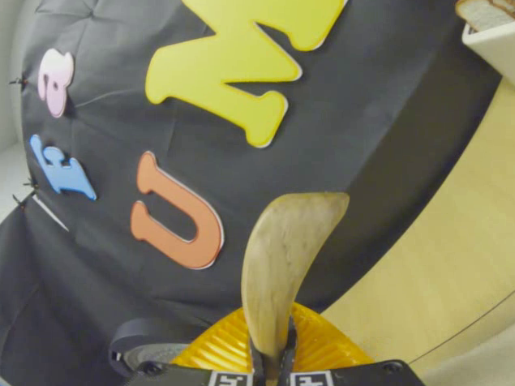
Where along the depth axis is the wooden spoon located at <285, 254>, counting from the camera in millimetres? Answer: Approximately 92 millimetres.
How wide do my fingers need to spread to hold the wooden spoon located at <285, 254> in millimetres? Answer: Around 24 millimetres, I'd say.
